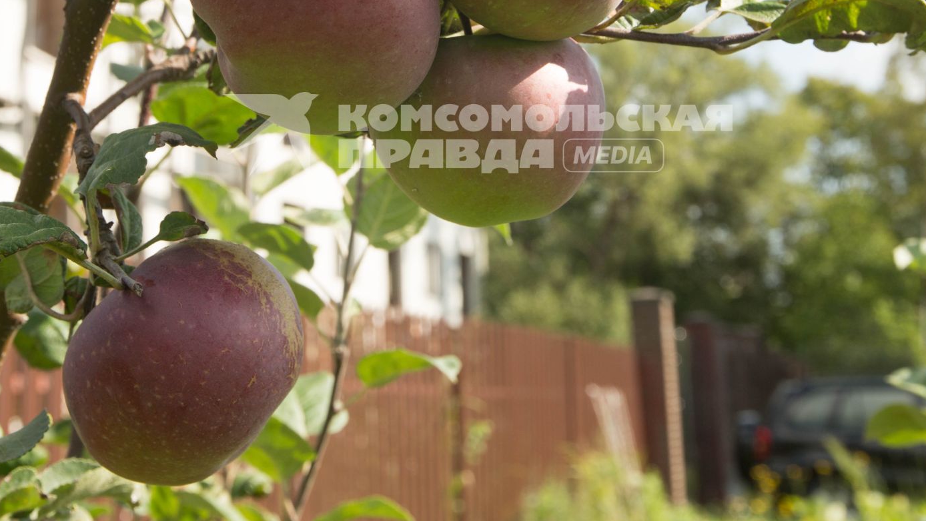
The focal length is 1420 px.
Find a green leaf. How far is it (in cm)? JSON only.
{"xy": [853, 9], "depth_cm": 49.8}
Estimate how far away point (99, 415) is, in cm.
44.2
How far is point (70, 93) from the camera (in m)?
0.52
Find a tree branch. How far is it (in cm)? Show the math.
Pixel: (151, 79)
Edges: (90, 115), (211, 49)
Size in the image = sqrt((211 - 90)^2 + (115 - 49)^2) = 138 px
Actual size: about 5.4 cm
Depth = focal length * actual size / size in the image = 1420 * 5.4 / 138 = 55.6 cm
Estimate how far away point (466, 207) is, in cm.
50.5
